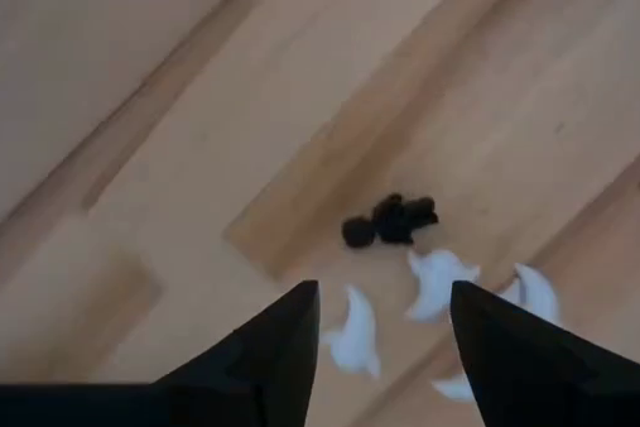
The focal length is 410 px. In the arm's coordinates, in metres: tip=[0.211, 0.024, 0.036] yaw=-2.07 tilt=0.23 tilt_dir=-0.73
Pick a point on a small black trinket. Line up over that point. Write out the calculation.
Small black trinket: pixel (390, 220)
Going straight down, the gripper lands at: (373, 264)
Offset right in the image ≈ 0.006 m
Offset up in the image ≈ 0.018 m
Image right, in the arm's axes = (cos(yaw), sin(yaw)) = (cos(-2.07), sin(-2.07)) = (-0.479, -0.878)
Image up, in the arm's axes = (-sin(yaw), cos(yaw)) = (0.878, -0.479)
Move = offset right × image right + offset up × image up = 0.006 × (-0.479, -0.878) + 0.018 × (0.878, -0.479) = (0.013, -0.014) m
New position = tip + move = (0.211, 0.024) + (0.013, -0.014) = (0.224, 0.010) m
Length of the move = √(0.013² + (-0.014)²) = 0.019 m
Lined up before moving (within 0.02 m)? 0.019 < 0.02, so yes
